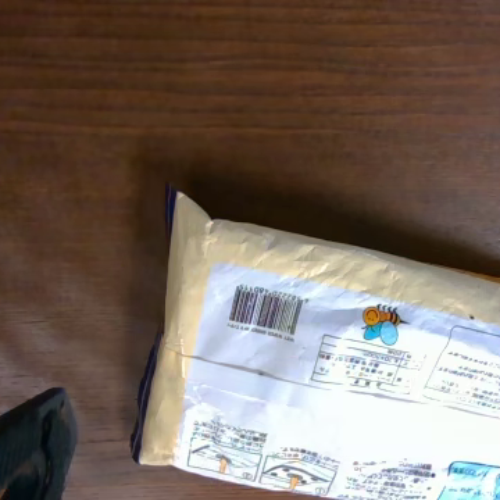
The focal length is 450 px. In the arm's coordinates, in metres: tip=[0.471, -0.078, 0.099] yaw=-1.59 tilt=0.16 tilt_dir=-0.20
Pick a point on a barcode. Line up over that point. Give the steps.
Barcode: at (263, 307)
Where the gripper would land: (292, 286)
Error right in the image ≈ -0.011 m
Error up in the image ≈ -0.008 m
Image right, in the arm's axes = (cos(yaw), sin(yaw)) = (cos(-1.59), sin(-1.59)) = (-0.019, -1.000)
Image up, in the arm's axes = (-sin(yaw), cos(yaw)) = (1.000, -0.019)
Move = error right × image right + error up × image up = -0.011 × (-0.019, -1.000) + (-0.008) × (1.000, -0.019) = (-0.008, 0.011) m
Goal = tip + move = (0.471, -0.078) + (-0.008, 0.011) = (0.463, -0.067) m
Distance to move = √((-0.008)² + 0.011²) = 0.014 m
Lined up before the move (within 0.02 m)? 0.014 < 0.02, so yes
